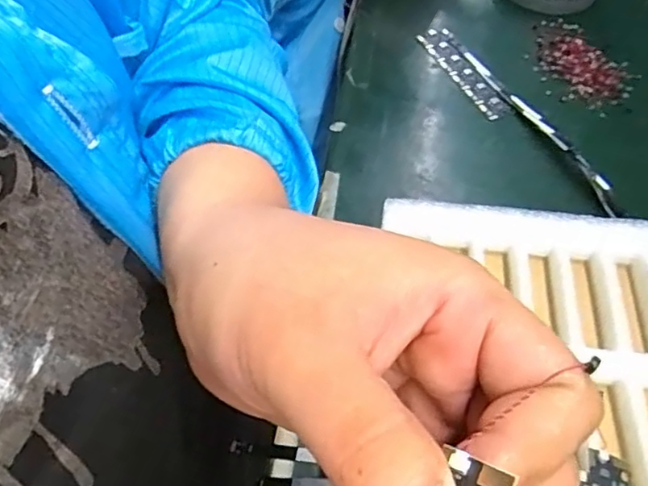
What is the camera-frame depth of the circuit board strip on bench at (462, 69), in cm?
57.9
